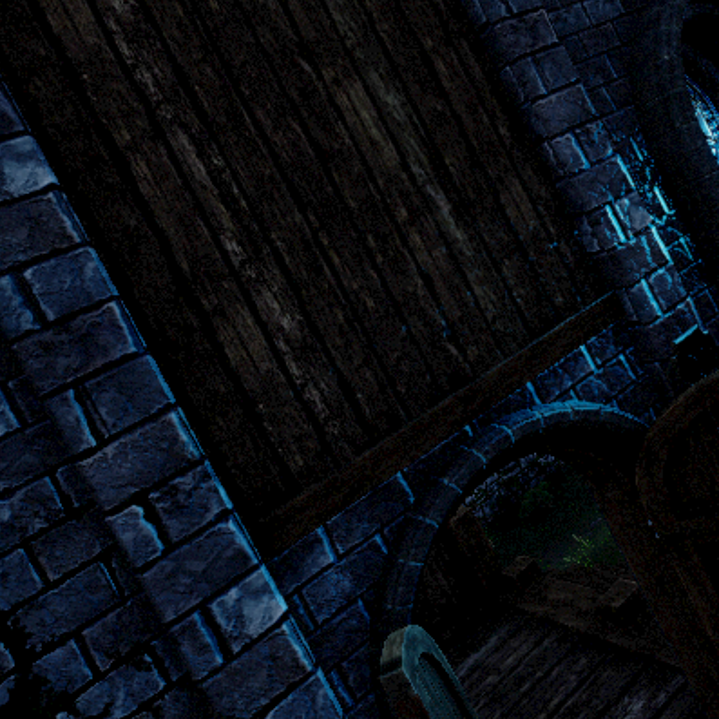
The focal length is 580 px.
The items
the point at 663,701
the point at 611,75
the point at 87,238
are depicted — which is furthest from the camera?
the point at 663,701

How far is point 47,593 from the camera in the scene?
205 centimetres

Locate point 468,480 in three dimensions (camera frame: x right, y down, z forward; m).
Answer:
(0.52, 0.58, 2.84)

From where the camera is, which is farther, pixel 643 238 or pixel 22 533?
pixel 643 238

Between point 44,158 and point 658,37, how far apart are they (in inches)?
144

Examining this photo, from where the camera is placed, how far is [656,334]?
3491mm

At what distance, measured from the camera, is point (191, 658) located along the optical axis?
2.17 metres

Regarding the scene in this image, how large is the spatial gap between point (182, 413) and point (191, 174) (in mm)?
1095

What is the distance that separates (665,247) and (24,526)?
379cm

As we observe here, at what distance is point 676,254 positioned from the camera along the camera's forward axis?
148 inches

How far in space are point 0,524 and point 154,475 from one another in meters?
0.55

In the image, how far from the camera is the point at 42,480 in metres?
2.10

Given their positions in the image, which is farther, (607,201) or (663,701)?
(663,701)

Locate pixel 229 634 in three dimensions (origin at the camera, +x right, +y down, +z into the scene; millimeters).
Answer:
(-512, 1067, 2238)

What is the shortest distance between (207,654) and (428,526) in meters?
1.10

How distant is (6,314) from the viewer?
2.06 m

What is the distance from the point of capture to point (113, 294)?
223 cm

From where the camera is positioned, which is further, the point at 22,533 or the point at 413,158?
the point at 413,158

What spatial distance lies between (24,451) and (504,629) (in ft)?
18.9

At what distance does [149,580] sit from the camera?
214cm

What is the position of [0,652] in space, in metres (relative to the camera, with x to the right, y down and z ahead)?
(-1.26, 1.03, 1.97)

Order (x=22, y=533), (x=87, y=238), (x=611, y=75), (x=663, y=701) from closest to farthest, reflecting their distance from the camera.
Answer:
1. (x=22, y=533)
2. (x=87, y=238)
3. (x=611, y=75)
4. (x=663, y=701)

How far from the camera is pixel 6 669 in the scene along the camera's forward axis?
197 centimetres
